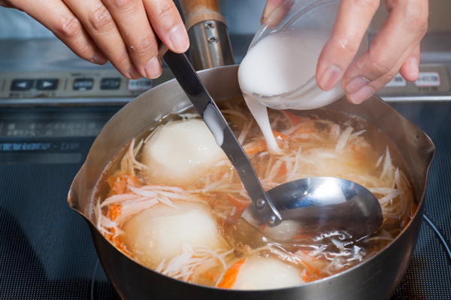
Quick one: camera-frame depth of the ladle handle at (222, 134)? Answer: 30.7 centimeters.
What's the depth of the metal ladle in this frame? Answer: 32.0 centimeters.
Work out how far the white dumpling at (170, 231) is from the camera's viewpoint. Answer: 31.3 centimeters.
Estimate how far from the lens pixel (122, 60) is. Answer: 31.4 centimeters.
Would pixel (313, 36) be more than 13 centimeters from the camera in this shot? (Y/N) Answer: Y.
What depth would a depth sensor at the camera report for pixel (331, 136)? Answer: 36.5 centimeters.
